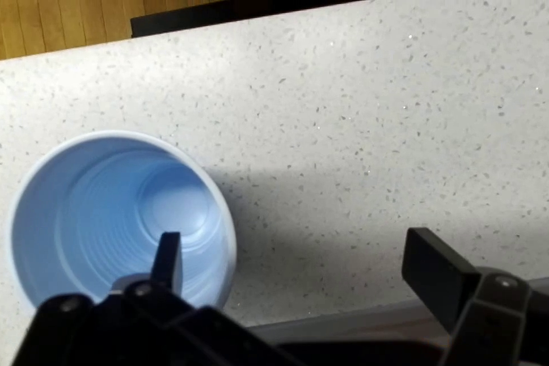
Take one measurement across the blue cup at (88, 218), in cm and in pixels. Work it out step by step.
Physical size ≈ 8.8 cm
Edges: (10, 218), (231, 218)
Size in pixels = 231 - 10 = 221 px
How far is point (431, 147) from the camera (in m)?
0.256
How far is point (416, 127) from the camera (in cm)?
25.6
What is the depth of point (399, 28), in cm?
25.1
